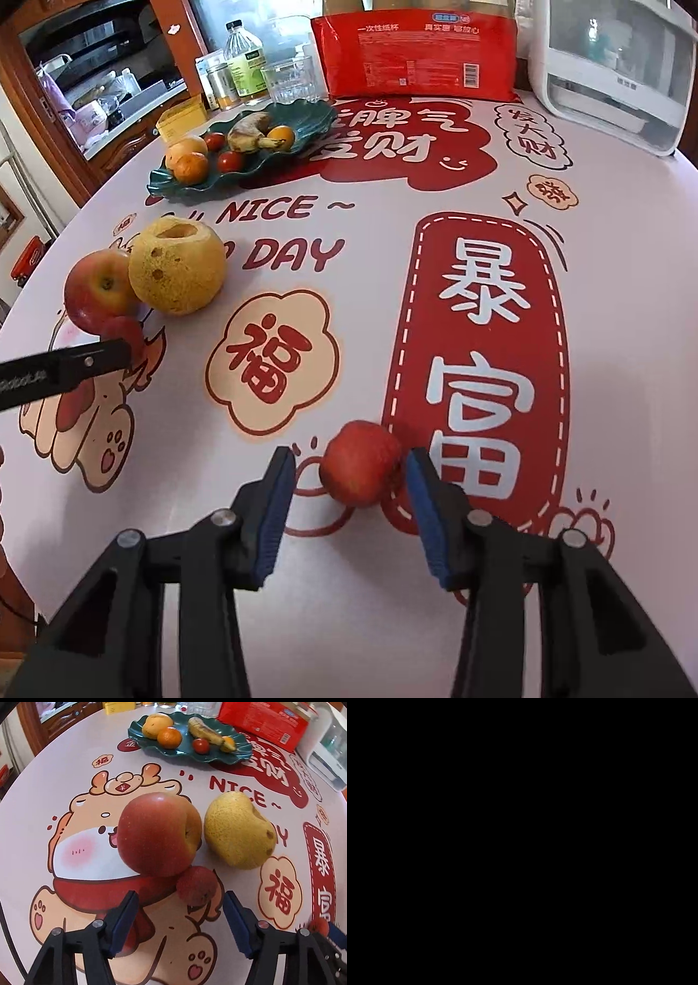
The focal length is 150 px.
1. Can you tell how far the small rough red fruit at pixel (196, 884) is from the camera? Measure in millimetres.
109 mm
2. Please estimate how far the small rough red fruit at pixel (196, 884) lies from point (158, 805). Measure in millimetres.
62 mm
3. Tell me by how much the green leaf-shaped plate at pixel (134, 731) is farther from the camera than the yellow pear at pixel (239, 830). Measure in millimetres.
114 mm
4. Estimate how far from the lens point (137, 930) is. Measure in millimetres.
116 mm
